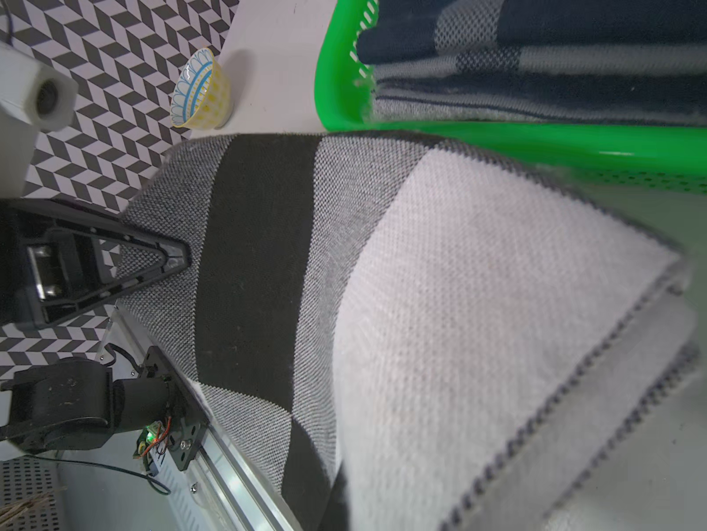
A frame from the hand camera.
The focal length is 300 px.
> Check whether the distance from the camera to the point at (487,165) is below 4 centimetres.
Nope
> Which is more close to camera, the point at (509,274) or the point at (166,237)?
The point at (509,274)
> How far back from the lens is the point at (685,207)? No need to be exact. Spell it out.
Eighteen centimetres
